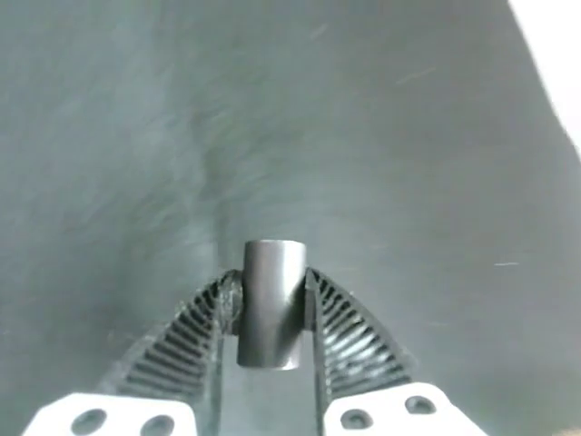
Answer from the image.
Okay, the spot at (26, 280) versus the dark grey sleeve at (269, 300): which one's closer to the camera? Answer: The dark grey sleeve at (269, 300)
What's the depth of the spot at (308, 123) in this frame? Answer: 25.0 cm
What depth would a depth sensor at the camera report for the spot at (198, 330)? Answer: 10.1 cm
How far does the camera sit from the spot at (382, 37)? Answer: 30.5 cm
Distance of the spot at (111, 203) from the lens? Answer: 18.5 cm
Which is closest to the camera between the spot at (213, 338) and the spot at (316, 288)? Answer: The spot at (213, 338)
